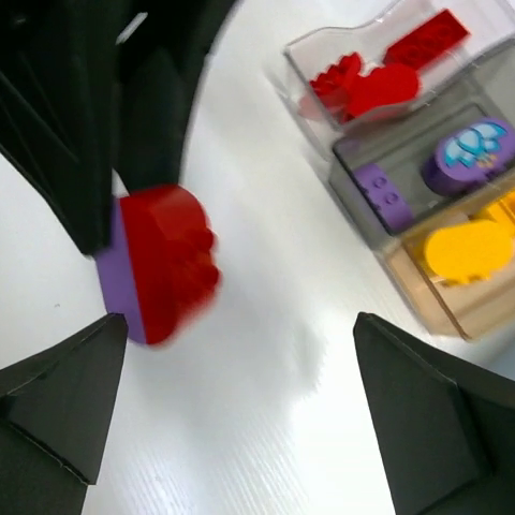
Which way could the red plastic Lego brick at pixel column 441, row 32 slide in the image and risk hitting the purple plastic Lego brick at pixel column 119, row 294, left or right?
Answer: left
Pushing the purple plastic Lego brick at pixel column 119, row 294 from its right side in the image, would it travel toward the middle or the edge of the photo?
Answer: the edge
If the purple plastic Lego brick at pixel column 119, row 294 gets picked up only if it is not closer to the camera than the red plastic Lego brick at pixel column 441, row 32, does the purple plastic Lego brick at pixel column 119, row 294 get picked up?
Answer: no
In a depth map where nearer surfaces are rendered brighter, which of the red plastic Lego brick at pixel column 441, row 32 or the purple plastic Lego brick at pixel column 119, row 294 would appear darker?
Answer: the red plastic Lego brick
